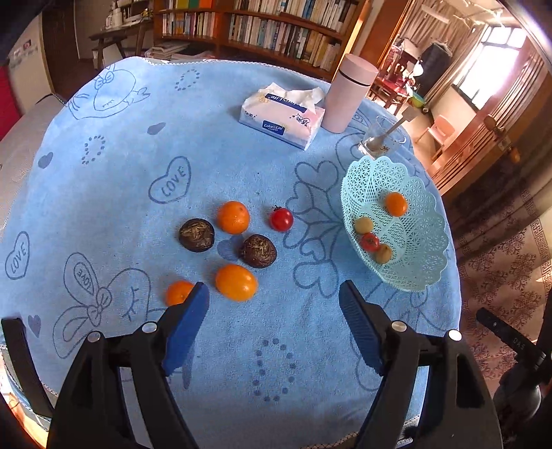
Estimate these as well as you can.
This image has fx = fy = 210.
- quick q: the spot at column 375, row 140 farther from cam than the spot at column 265, row 211? (yes/no)
- Yes
- The spot at column 427, row 317 or the spot at column 383, row 95: which one is nearer the camera?
- The spot at column 427, row 317
- how far is it the spot at column 383, row 95 to the spot at column 265, row 211
No need to be exact.
- 288 cm
- What's the camera depth reading for the spot at column 331, row 355? No need to be exact.
- 22 cm
